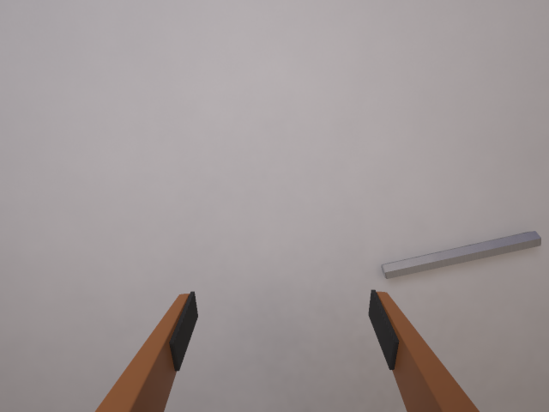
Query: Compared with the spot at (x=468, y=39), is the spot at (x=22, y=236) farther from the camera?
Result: Yep.
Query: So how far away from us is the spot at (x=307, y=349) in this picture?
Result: About 184 mm.
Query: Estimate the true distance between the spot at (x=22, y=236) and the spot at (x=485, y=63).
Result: About 237 mm.
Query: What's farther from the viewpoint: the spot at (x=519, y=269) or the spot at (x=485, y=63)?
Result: The spot at (x=519, y=269).
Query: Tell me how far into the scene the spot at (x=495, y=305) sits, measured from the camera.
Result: About 167 mm.
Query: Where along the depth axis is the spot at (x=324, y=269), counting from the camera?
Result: About 163 mm.
